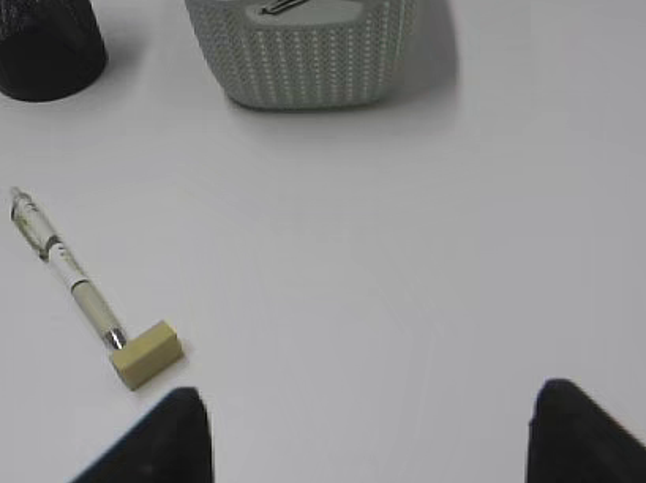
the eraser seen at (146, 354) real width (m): 0.032
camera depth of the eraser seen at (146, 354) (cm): 37.0
